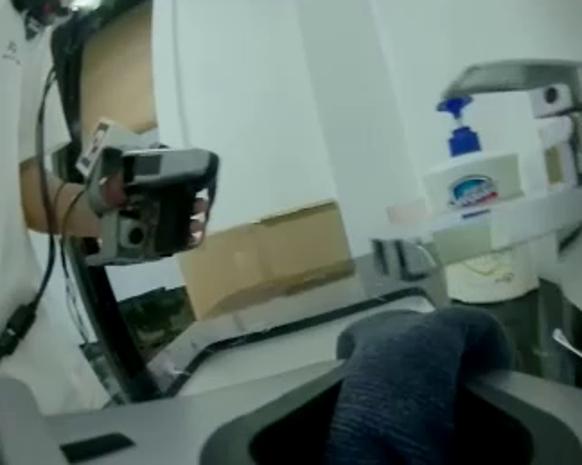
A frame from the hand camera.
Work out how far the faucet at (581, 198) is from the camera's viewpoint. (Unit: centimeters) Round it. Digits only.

7

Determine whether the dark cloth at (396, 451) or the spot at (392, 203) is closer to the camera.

dark cloth at (396, 451)

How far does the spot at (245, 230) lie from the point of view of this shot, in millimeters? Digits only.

1029

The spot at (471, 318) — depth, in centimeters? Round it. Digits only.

8

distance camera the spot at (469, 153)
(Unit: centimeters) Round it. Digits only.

20

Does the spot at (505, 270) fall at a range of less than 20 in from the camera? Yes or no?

yes

